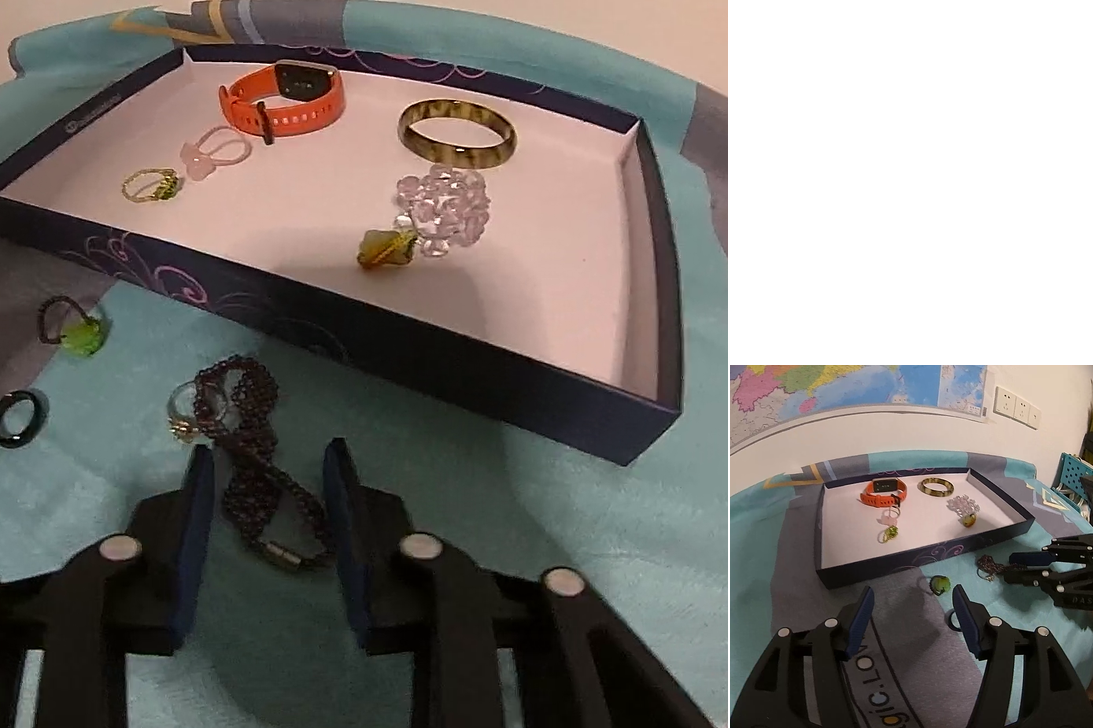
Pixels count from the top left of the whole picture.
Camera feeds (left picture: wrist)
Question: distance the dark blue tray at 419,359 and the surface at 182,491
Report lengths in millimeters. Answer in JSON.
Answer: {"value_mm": 71}

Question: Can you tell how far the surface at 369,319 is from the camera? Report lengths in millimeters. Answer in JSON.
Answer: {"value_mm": 128}

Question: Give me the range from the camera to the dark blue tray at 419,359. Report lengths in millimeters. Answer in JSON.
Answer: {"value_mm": 132}

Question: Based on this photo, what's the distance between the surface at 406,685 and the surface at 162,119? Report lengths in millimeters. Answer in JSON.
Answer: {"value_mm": 308}

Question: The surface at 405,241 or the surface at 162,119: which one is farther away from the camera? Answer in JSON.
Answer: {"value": "surface at 162,119"}

